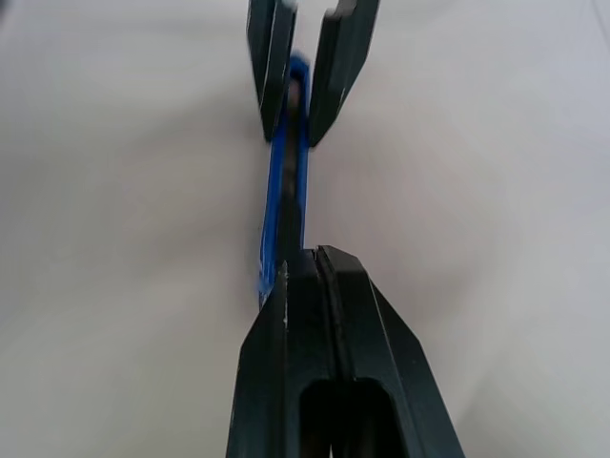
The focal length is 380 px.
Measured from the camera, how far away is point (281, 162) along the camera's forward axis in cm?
14.8

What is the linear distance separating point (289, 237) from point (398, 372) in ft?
0.243

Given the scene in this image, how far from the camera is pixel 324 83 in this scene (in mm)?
139

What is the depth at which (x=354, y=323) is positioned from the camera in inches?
2.49

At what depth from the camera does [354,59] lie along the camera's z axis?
13.7 centimetres

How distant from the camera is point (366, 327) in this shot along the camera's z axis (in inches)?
2.49

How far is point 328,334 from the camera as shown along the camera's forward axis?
0.205 feet

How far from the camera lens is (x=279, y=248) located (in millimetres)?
123

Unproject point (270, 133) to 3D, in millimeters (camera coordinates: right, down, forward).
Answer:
(-11, -38, 149)

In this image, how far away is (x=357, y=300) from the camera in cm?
6.7

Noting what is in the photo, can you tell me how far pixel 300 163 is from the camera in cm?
15.0

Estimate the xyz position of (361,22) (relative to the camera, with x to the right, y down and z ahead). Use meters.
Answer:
(0.022, -0.072, 0.130)

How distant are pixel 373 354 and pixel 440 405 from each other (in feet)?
0.040

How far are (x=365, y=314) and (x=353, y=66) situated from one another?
105 millimetres

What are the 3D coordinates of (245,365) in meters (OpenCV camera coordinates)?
(-0.009, 0.022, 0.061)
